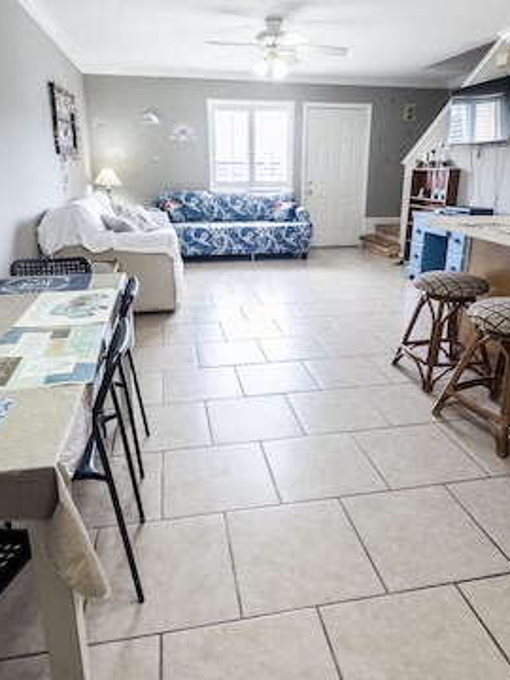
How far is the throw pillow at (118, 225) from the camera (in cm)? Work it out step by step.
Edge pixels: (101, 220), (137, 229)
Real span ≈ 33.9 cm
Span in the image = √((137 − 101)² + (229 − 220)²) = 37 px
Focal length ≈ 490 px
Distance = focal length × real span / span in the image = 490 × 33.9 / 37 = 448.9 cm
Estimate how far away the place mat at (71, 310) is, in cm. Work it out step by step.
Edge pixels: (23, 312), (115, 306)
Real span ≈ 32.5 cm
Span in the image = √((115 − 23)² + (312 − 306)²) = 92 px
Distance = focal length × real span / span in the image = 490 × 32.5 / 92 = 173.1 cm
